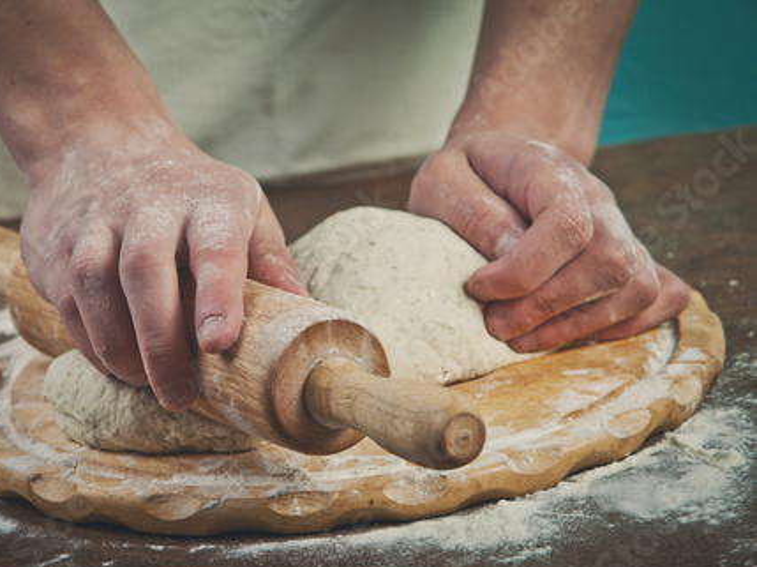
Is the dough at [404, 290] less than 200 centimetres out from the lens? -> Yes.
Check if the wooden rolling pin at [263, 368] is closer to camera than the spot at [731, 265]. -> Yes.
Compute the depth of the round wooden board at [355, 477] in camera coordinates. -> From the viewpoint of this photo, the round wooden board at [355, 477] is 77.0 centimetres away.
